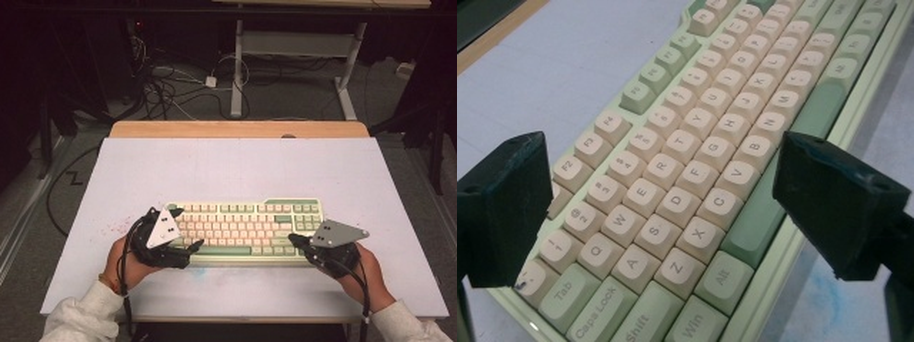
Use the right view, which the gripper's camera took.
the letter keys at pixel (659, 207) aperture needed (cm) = 1.6
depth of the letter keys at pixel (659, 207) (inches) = 6.3
